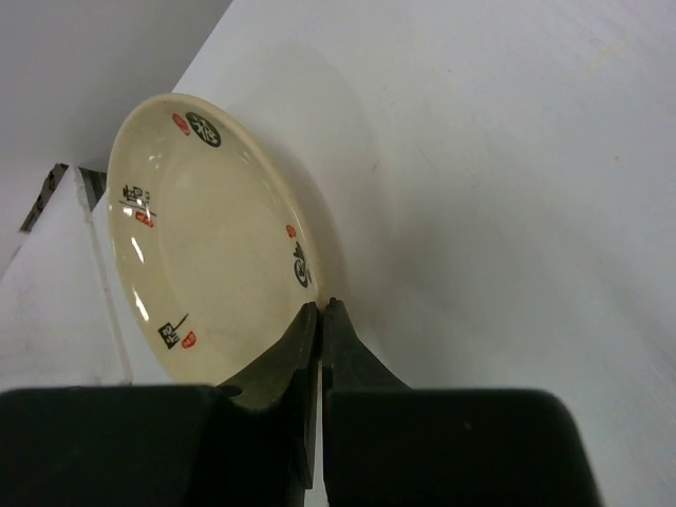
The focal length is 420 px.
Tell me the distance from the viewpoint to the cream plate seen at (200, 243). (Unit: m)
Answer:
0.200 metres
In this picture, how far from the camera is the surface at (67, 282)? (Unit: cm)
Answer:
32.3 centimetres
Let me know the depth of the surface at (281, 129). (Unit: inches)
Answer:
7.8 inches
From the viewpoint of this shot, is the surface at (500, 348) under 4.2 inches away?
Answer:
nope
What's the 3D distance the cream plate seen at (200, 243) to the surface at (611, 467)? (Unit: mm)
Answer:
178 millimetres
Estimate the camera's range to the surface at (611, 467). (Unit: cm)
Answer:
11.3 centimetres
